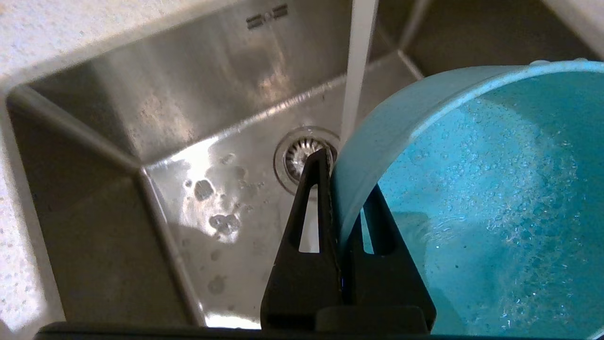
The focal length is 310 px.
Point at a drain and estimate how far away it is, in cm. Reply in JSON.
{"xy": [307, 140], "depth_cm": 47.6}
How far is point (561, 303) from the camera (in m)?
0.120
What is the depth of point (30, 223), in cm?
21.4
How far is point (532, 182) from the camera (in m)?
0.137
